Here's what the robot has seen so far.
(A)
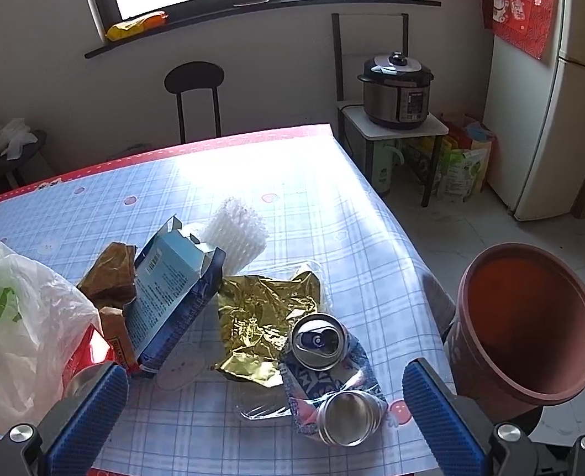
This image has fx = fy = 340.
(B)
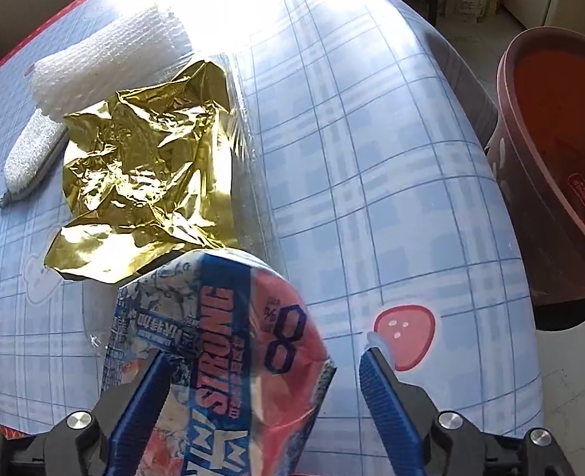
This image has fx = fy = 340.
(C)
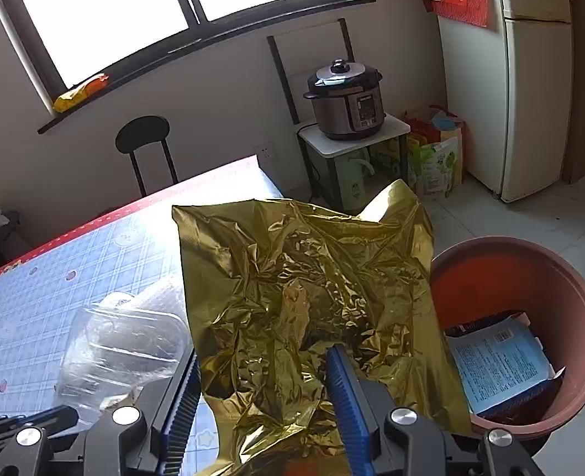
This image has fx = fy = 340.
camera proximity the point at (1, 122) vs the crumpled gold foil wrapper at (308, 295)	the crumpled gold foil wrapper at (308, 295)
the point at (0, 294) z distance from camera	58.5 centimetres
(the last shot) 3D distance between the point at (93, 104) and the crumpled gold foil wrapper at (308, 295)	142.6 centimetres
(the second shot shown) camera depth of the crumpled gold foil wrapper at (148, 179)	16.5 centimetres
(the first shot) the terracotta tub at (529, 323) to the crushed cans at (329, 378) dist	43.7 centimetres
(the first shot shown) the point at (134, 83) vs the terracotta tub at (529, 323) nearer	the terracotta tub at (529, 323)
